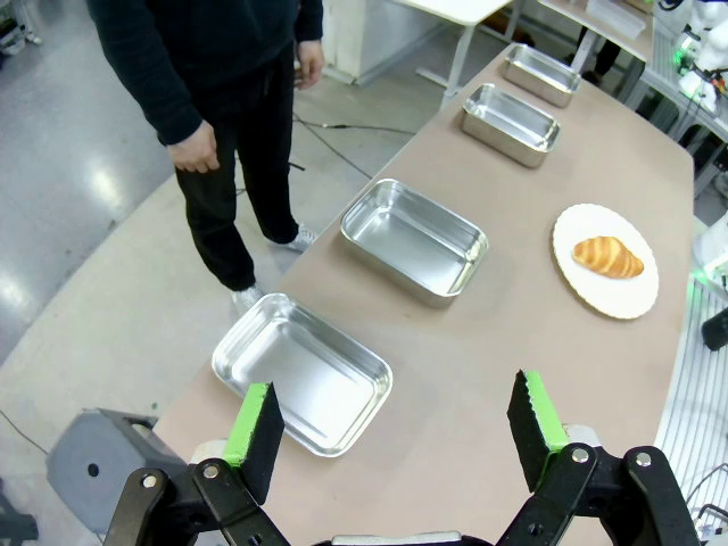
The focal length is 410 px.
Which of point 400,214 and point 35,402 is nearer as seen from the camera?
point 400,214

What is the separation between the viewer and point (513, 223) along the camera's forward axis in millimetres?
642

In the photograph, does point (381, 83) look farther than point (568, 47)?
No

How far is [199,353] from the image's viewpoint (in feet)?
4.610

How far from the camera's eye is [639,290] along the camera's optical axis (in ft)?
1.937

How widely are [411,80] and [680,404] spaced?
2154 millimetres

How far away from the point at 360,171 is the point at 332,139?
245 millimetres

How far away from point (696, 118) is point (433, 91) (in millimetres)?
1438

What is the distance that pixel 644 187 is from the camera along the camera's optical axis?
2.416 feet

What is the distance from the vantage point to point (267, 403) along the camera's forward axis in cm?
13.4

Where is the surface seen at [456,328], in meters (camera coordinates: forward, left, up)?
(0.543, -0.125, -0.066)

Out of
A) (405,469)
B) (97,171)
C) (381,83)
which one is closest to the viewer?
(405,469)

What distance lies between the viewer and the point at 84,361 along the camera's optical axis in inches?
52.20

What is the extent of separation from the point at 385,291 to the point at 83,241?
165.0cm

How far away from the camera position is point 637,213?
0.694 meters

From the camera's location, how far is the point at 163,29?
516 millimetres

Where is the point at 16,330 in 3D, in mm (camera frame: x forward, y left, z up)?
(1327, 1511, -223)

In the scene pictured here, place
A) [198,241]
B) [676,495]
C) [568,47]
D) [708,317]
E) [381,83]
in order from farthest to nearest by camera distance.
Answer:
[568,47]
[381,83]
[198,241]
[708,317]
[676,495]

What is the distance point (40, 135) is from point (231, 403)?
250.1cm

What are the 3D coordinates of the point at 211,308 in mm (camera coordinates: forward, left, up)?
(1486, 578, -112)

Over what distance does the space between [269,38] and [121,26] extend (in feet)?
0.996

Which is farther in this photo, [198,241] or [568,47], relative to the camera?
[568,47]

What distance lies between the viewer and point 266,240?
1.617 meters
